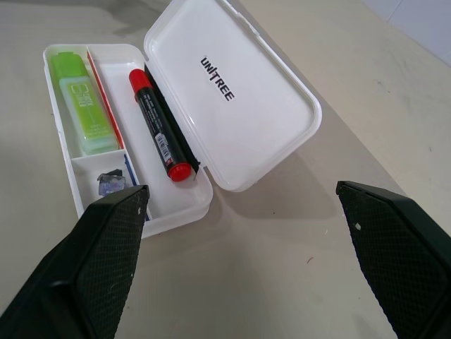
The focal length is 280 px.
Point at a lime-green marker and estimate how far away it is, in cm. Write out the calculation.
Location: (94, 131)
Opposite edges: (68, 108), (97, 97)
Apparent size = sqrt((97 - 68)^2 + (108 - 97)^2) = 31 px
True size: about 2.3 cm
Depth = focal length * true size / apparent size = 280 * 2.3 / 31 = 20.8 cm
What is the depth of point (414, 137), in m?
0.32
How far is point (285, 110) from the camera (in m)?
0.18
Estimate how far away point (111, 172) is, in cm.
19.4
